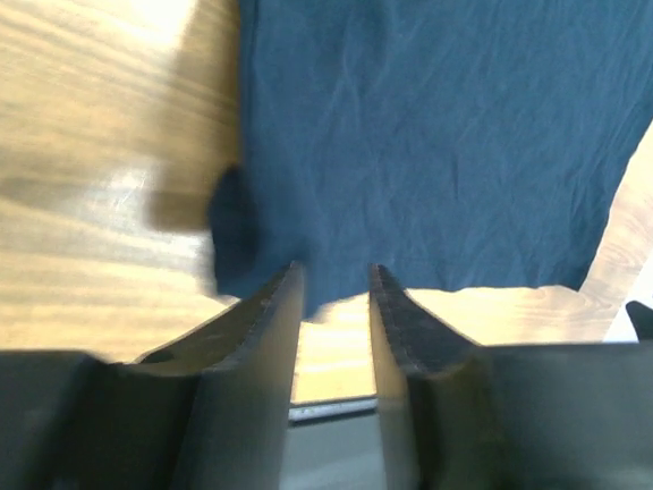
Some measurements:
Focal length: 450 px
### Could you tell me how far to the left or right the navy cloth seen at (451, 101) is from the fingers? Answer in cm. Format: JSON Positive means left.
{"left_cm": -6.8}

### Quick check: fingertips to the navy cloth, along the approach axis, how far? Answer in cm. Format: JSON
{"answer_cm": 15.1}

